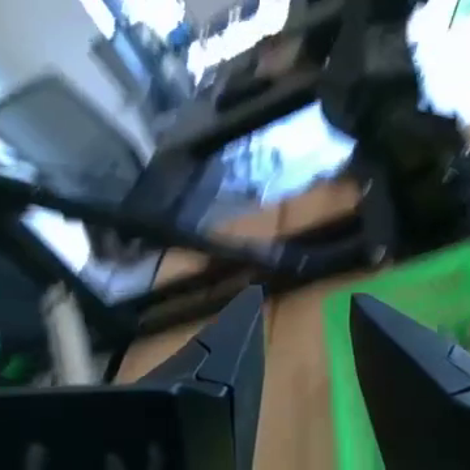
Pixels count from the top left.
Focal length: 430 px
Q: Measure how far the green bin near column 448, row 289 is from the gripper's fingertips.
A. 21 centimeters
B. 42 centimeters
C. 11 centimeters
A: A. 21 centimeters
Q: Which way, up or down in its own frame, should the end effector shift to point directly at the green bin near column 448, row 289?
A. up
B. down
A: B. down
